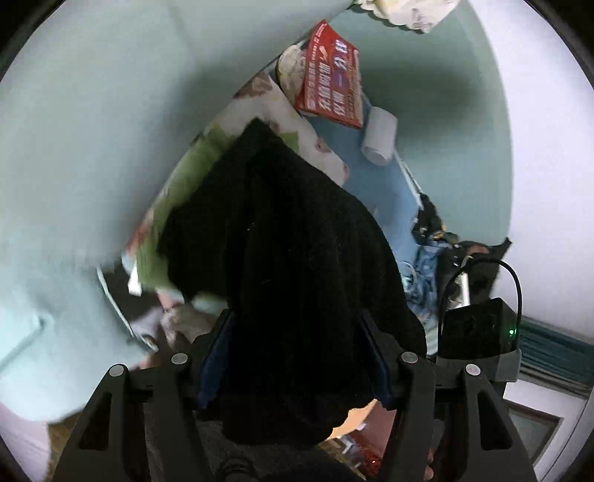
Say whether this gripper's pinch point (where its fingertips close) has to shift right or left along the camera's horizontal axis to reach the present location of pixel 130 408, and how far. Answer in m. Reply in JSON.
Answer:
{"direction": "left", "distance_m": 0.055}

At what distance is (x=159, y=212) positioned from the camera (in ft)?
0.79

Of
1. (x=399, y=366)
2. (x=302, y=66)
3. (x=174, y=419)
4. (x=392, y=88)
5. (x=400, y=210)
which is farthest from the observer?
(x=400, y=210)

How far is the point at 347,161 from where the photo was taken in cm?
43.6

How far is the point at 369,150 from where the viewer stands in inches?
17.42

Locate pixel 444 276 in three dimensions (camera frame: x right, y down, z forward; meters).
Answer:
(0.460, 0.076, 0.597)

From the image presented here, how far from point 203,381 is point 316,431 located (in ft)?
0.25

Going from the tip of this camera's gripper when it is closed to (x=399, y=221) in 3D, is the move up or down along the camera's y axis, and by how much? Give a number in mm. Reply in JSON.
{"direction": "up", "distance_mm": 116}

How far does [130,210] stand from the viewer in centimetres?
23.3

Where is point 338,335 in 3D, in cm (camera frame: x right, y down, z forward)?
(1.8, 3.4, 8.8)

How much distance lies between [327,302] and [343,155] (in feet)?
1.34

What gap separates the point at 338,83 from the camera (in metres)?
0.29

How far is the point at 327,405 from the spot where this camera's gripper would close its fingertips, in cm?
5.8

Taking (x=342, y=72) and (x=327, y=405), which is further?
(x=342, y=72)

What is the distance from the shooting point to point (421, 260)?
62.4cm

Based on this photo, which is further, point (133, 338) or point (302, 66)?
point (133, 338)

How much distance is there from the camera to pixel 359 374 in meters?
0.09

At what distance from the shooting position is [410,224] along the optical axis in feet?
1.95

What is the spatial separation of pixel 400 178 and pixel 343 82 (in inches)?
12.76

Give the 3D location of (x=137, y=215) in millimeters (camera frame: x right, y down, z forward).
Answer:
(-203, -46, 242)

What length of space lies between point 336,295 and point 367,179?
450mm

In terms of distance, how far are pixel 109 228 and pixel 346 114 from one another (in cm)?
38.7

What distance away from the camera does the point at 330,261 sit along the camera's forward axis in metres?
0.10

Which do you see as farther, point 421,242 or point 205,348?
point 421,242

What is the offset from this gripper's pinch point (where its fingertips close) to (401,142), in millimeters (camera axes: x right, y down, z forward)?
(288, -331, 394)

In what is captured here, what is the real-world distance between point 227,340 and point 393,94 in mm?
589

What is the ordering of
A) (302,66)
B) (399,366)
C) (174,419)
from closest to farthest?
(174,419)
(399,366)
(302,66)
